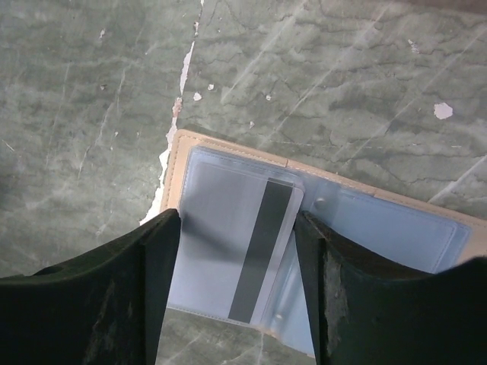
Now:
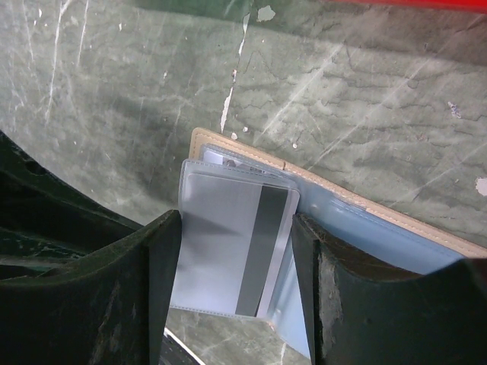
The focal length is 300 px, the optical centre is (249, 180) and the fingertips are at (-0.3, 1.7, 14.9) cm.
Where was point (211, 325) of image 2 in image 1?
[172, 330]
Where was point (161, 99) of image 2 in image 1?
[97, 64]
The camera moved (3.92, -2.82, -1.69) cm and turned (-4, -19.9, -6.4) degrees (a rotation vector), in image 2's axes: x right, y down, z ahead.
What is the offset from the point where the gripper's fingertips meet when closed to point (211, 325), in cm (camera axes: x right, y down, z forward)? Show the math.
In image 1: (172, 330)
Lens distortion: small
With the camera's turn undone = (172, 330) rotated by (4, 19.9, 6.4) degrees = (264, 297)
Disparity in x = 264 - 211 = 53 px
Pixels from centre = 264 - 249 = 15 px
Depth = (focal length × move right - pixels from centre × move ahead) / disparity = (300 × 3.92 - 15 × (-1.69)) / 53 = (1176 - (-25.35)) / 53 = 1201.35 / 53 = 22.7 cm
Right of the camera = (x - centre x) × depth / focal length = (211 - 249) × 22.7 / 300 = -2.9 cm
Down from the camera = (y - centre y) × depth / focal length = (325 - 180) × 22.7 / 300 = 11.0 cm
From the fingertips = (right, down, depth) - fingertips = (-2.9, 11.0, 22.7) - (-0.3, 1.7, 14.9) = (-2.6, 9.3, 7.8) cm
Would the fingertips close on that exact spot? no
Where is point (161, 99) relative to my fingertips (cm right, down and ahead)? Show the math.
In image 1: (97, 64)
Lens distortion: small
With the camera's turn undone = (97, 64) rotated by (4, 19.9, 6.4) degrees = (223, 42)
Disparity in x = 223 - 161 = 62 px
Pixels from centre = 223 - 249 = -26 px
Depth = (focal length × move right - pixels from centre × move ahead) / disparity = (300 × 3.92 - (-26) × (-1.69)) / 62 = (1176 - 43.94) / 62 = 1132.06 / 62 = 18.3 cm
Right of the camera = (x - centre x) × depth / focal length = (161 - 249) × 18.3 / 300 = -5.4 cm
Down from the camera = (y - centre y) × depth / focal length = (99 - 180) × 18.3 / 300 = -4.9 cm
From the fingertips = (right, down, depth) - fingertips = (-5.4, -4.9, 18.3) - (-0.3, 1.7, 14.9) = (-5.1, -6.6, 3.4) cm
Would the fingertips close on that exact spot? no
